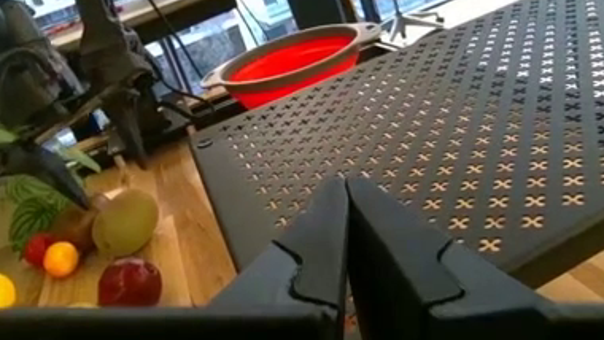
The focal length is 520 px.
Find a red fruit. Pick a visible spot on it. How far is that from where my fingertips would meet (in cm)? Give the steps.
Where the fingertips would meet: at (354, 196), depth ≈ 10.9 cm
Red fruit: at (131, 278), depth ≈ 40.1 cm
Ahead = object depth - fingertip depth = 40.1 - 10.9 = 29.2 cm
Right of the fingertips ≈ -14.5 cm
Down from the fingertips ≈ 11.4 cm
Distance = √(ahead² + right² + down²) = √(29.2² + (-14.5)² + 11.4²) = 34.5 cm
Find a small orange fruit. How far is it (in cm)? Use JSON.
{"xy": [61, 262], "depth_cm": 50.0}
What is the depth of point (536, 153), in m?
0.199
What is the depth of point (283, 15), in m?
3.733
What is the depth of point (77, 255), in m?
0.514
